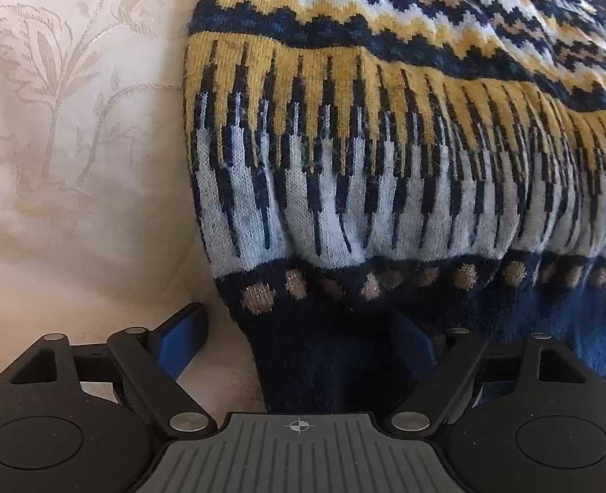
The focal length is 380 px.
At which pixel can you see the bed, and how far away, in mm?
(26, 116), 103 mm

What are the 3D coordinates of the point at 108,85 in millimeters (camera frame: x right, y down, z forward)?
(-69, -56, 111)

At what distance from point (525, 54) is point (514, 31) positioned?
0.86 inches

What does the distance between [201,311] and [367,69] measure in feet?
0.36

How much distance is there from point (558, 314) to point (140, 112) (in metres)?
0.20

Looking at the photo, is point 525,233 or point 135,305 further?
point 525,233

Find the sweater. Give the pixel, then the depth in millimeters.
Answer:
(404,131), 132 millimeters

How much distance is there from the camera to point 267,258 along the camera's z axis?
121 mm

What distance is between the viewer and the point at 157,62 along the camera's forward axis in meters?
0.12

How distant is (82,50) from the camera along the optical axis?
109 millimetres

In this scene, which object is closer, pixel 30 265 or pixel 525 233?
pixel 30 265

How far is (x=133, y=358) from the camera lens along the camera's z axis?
0.08 metres

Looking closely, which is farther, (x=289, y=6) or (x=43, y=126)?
(x=289, y=6)

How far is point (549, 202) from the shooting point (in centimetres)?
14.0

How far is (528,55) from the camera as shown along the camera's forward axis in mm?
170

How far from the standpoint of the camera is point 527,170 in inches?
5.53

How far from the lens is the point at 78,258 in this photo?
111 millimetres

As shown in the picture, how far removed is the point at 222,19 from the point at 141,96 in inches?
1.77

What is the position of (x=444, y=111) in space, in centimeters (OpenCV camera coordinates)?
(5.8, -5.5, 13.9)
